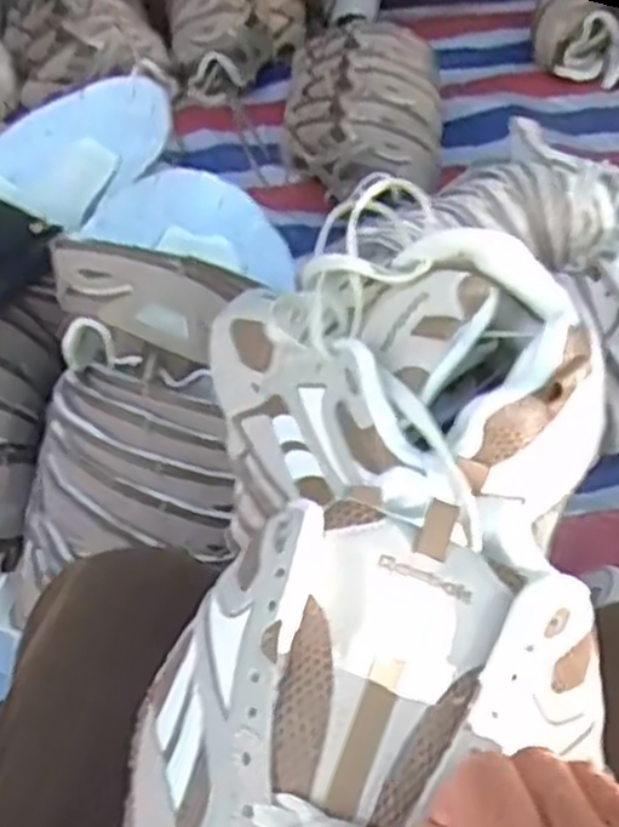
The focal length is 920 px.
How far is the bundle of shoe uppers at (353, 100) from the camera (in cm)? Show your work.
Opposite edges: (340, 24), (340, 201)
Actual span ~ 24.7 cm
Span in the image = 201 - 24 = 177 px
Distance = focal length * actual span / span in the image = 920 * 24.7 / 177 = 128.4 cm
